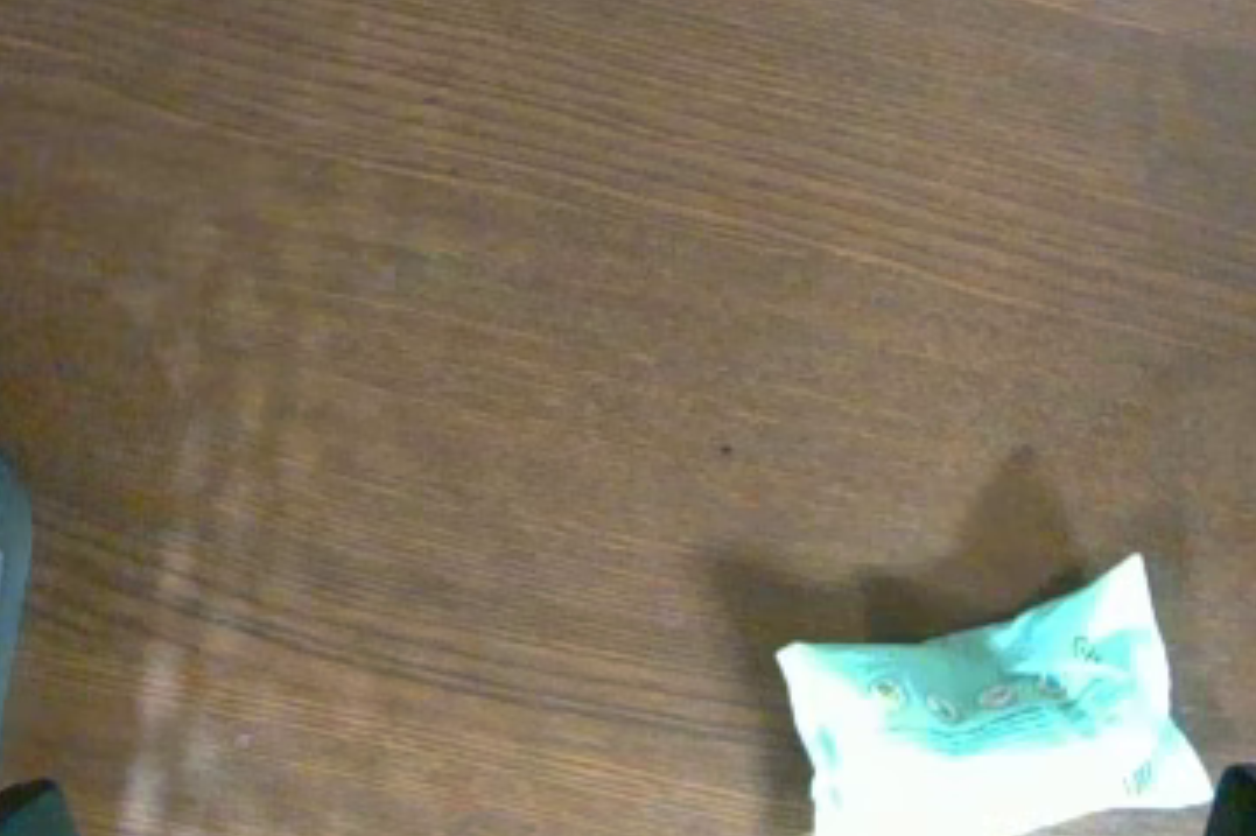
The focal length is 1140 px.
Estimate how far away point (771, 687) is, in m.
0.376
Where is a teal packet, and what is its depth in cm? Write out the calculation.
Pixel: (991, 732)
Opposite edges: (818, 775), (1167, 674)
Size in pixels = √((1167 − 818)² + (775 − 674)²) = 363 px
Actual size ≈ 11.4 cm
Distance from the camera = focal length × actual size / size in pixels = 1140 × 11.4 / 363 = 35.8 cm
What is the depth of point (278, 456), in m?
0.371
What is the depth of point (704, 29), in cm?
38.8
